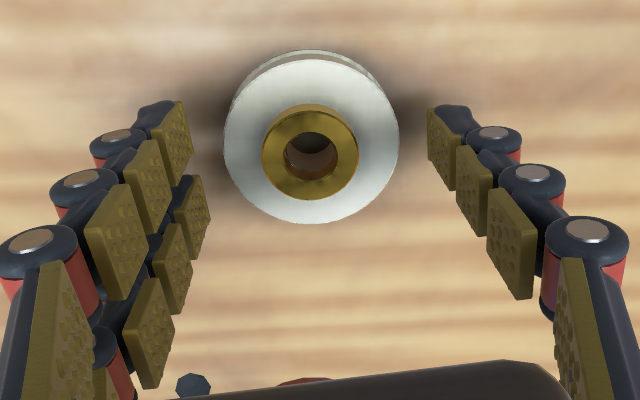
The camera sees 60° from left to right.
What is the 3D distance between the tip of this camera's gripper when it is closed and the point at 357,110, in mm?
28

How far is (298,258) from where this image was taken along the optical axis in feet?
0.743

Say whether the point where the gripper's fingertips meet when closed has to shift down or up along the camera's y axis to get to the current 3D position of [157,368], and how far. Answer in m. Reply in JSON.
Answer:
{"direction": "down", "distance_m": 0.048}

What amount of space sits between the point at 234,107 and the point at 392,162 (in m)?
0.057

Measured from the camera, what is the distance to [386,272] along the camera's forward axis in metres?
0.232

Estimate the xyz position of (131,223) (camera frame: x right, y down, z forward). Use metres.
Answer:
(-0.042, 0.005, 0.122)

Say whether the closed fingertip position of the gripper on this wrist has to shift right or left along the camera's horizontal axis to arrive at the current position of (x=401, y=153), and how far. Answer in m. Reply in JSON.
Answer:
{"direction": "right", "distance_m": 0.032}

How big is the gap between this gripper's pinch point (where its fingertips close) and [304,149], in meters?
0.037

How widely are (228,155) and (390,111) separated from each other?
0.184 feet

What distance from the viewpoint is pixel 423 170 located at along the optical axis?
210 mm

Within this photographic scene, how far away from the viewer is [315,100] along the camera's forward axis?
0.179m

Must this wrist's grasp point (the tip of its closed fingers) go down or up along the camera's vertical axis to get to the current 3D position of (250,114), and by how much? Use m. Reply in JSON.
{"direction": "up", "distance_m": 0.019}

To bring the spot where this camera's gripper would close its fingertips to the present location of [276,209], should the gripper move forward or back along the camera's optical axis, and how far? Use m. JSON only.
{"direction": "forward", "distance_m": 0.028}

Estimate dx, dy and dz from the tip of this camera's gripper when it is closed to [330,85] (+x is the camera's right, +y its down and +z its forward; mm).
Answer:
(5, -28, 8)

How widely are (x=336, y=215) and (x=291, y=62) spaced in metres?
0.057

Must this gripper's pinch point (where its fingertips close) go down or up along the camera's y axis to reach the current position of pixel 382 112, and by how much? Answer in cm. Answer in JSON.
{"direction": "up", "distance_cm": 2.0}

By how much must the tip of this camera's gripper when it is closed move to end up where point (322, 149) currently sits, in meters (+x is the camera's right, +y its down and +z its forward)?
(0.003, -0.010, 0.036)

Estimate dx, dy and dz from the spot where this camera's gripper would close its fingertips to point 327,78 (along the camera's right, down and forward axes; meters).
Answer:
(0.004, -0.030, 0.007)

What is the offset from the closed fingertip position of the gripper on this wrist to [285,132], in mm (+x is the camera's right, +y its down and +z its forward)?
(-9, -12, 7)

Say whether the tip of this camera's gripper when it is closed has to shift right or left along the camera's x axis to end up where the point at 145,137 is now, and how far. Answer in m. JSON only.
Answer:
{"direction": "left", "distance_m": 0.045}
